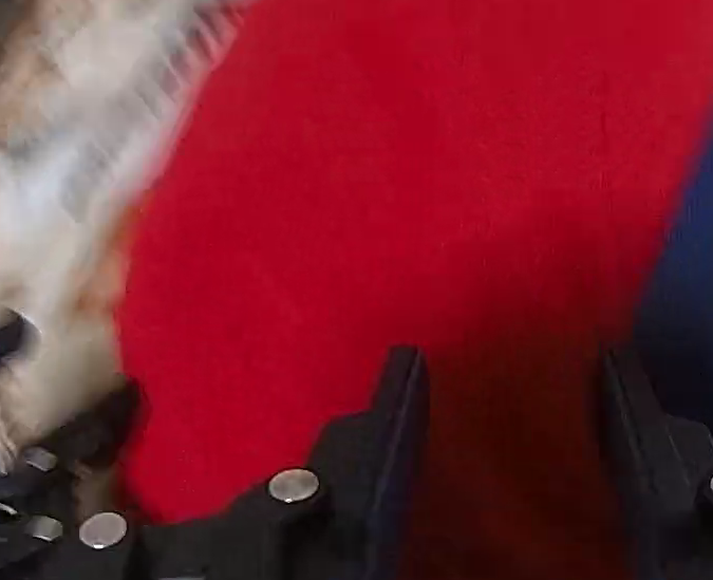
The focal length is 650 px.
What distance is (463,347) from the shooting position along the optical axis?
0.407ft

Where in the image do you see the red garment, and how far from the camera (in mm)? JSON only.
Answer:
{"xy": [435, 165], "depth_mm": 137}

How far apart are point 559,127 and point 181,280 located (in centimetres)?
10.2

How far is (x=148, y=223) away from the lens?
7.28 inches

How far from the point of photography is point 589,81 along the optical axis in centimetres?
13.3

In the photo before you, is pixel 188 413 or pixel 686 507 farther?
pixel 188 413

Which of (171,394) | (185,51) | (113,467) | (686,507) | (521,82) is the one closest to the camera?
(686,507)

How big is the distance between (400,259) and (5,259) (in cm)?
39.5

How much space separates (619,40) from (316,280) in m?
0.09

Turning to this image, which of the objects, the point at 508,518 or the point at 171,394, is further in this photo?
the point at 171,394

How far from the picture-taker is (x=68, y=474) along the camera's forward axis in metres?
0.17

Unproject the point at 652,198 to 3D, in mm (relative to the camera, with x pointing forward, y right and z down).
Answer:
(121, 60, -18)

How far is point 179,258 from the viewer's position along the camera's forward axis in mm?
170

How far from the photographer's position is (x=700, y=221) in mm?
120

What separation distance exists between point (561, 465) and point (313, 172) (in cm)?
8.7

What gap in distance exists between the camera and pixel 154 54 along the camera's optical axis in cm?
46.1

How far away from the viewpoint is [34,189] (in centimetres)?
45.8

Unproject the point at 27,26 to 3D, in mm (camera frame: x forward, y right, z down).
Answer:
(790, -490, -340)
